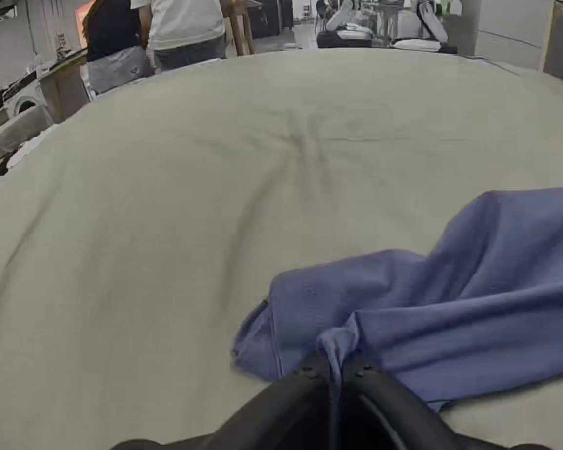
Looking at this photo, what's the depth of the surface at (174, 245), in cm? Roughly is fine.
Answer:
19
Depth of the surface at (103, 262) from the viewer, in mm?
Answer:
195
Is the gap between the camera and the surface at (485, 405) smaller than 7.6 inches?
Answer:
Yes.
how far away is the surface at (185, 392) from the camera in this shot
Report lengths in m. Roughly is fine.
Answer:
0.12
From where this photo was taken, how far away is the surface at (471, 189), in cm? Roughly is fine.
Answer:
19
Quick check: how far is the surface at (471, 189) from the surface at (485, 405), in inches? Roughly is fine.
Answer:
7
